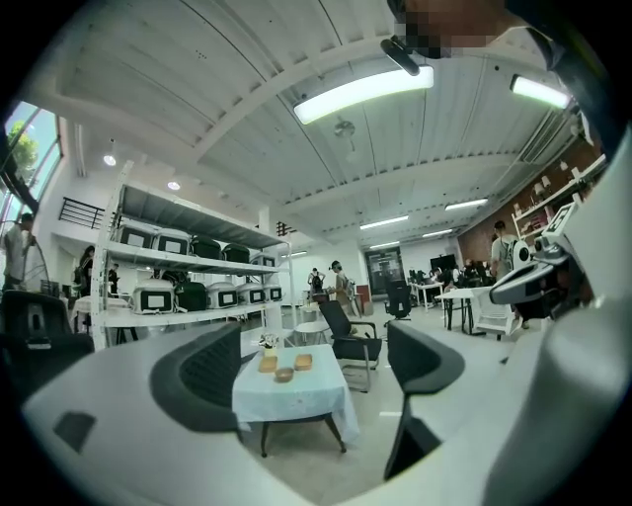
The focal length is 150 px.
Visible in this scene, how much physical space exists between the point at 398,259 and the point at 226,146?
20.796 feet

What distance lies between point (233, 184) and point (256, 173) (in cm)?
37.9

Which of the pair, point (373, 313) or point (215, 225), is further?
point (373, 313)

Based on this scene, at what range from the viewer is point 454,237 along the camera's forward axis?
501.3cm

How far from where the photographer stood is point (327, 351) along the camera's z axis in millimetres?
1052

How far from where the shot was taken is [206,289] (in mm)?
1183

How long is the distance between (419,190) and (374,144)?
1.76m

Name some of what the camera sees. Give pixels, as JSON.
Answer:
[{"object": "table", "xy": [290, 393]}]

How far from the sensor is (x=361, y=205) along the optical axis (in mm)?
3290

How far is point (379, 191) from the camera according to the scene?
2.77 meters

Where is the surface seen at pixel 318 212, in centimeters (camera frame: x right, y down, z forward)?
(4.7, -93.0, 352.2)

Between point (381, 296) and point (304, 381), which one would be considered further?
point (381, 296)

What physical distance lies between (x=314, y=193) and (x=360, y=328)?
129.92 inches

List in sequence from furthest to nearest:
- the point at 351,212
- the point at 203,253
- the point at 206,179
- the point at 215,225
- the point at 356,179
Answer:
the point at 351,212, the point at 356,179, the point at 206,179, the point at 215,225, the point at 203,253

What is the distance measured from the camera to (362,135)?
1535 millimetres

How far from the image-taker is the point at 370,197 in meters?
2.98

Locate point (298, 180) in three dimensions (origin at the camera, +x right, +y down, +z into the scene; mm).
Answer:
(-293, -1178, 2319)

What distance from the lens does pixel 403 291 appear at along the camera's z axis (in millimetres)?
2764
